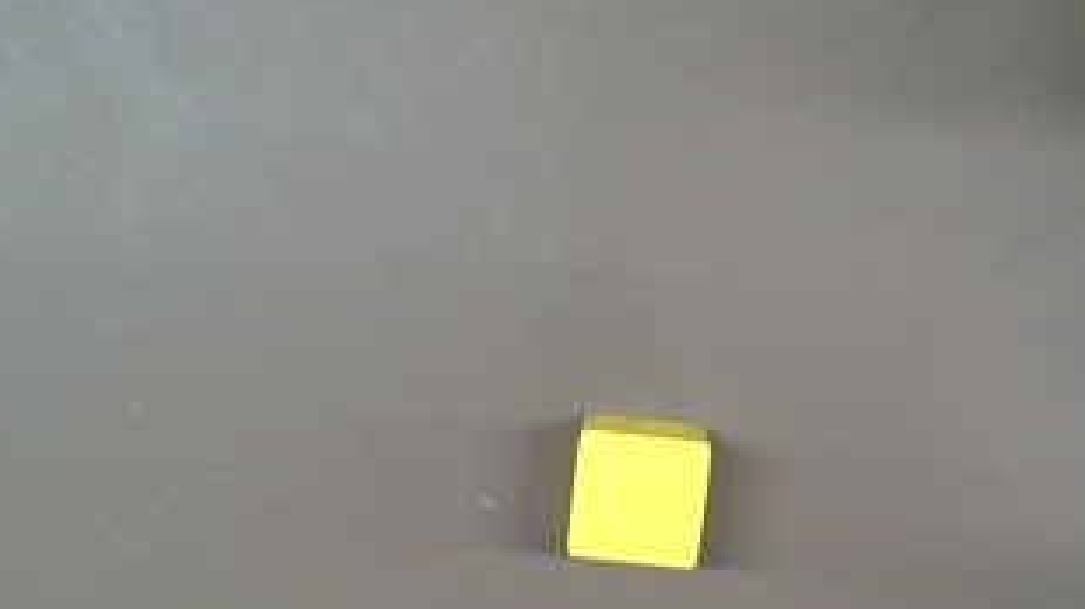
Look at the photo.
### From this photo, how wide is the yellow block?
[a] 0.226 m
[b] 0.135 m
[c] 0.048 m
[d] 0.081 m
c

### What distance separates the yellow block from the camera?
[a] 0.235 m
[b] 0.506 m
b

